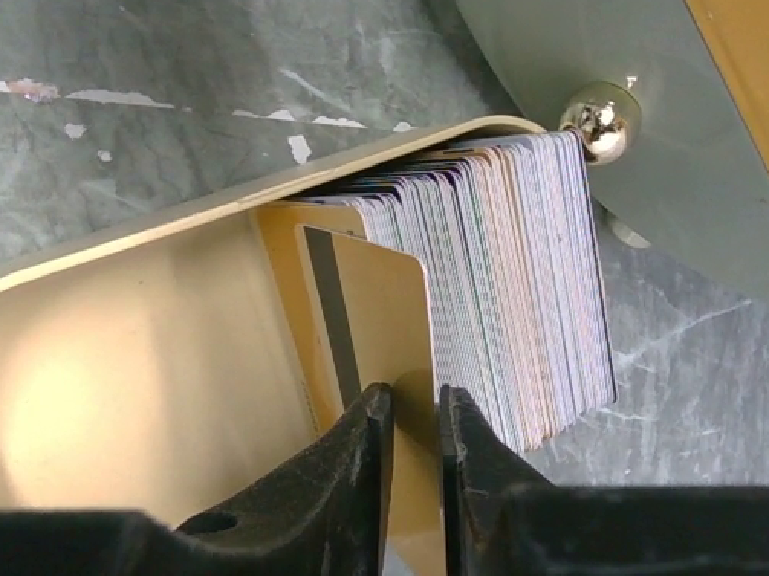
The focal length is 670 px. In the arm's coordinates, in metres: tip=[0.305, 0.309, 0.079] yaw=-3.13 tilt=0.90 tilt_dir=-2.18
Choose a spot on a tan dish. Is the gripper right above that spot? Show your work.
Tan dish: pixel (100, 387)
Going straight down, the gripper lands at: (328, 360)
Gap right in the picture: about -0.055 m
Gap up in the picture: about -0.004 m
Picture right, in the arm's axes = (cos(yaw), sin(yaw)) = (cos(-3.13), sin(-3.13)) = (-1.000, -0.012)
Picture up, in the arm's axes = (-sin(yaw), cos(yaw)) = (0.012, -1.000)
Move = gap right * picture right + gap up * picture up = -0.055 * (-1.000, -0.012) + (-0.004) * (0.012, -1.000) = (0.055, 0.005) m
New position = tip + move = (0.305, 0.309) + (0.055, 0.005) = (0.360, 0.314) m
Distance to move = sqrt(0.055^2 + 0.005^2) = 0.055 m
Lined up (within 0.02 m)? 0.055 >= 0.02, so no
